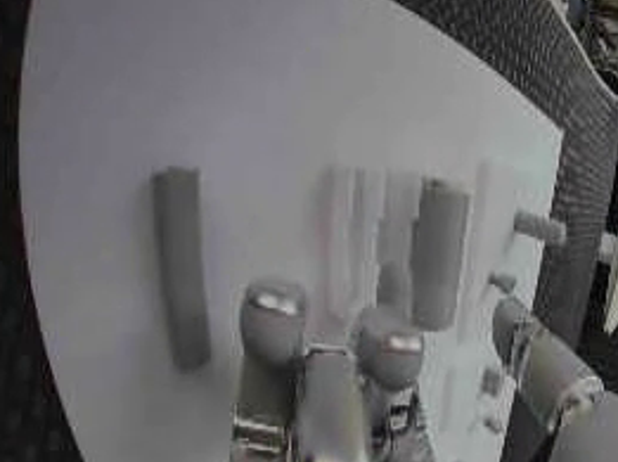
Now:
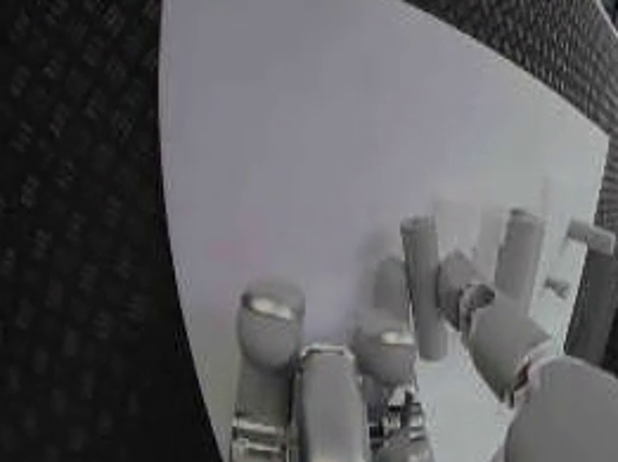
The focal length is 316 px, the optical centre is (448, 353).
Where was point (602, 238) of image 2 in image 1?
[552, 229]
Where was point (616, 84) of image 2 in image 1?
[571, 80]
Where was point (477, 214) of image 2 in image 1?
[392, 190]
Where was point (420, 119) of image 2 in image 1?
[313, 75]
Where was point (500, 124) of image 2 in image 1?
[420, 91]
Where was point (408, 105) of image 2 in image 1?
[297, 59]
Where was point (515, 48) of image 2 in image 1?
[439, 14]
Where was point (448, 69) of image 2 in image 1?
[350, 25]
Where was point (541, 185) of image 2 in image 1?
[477, 168]
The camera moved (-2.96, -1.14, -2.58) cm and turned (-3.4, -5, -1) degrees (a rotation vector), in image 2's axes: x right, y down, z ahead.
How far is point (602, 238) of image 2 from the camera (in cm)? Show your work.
In image 1: (552, 229)
Lens distortion: too large to triangulate
Depth by eye ~ 24.6 cm
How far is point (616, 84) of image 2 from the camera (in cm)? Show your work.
In image 1: (571, 80)
Lens distortion: too large to triangulate
Depth by eye ~ 28.6 cm
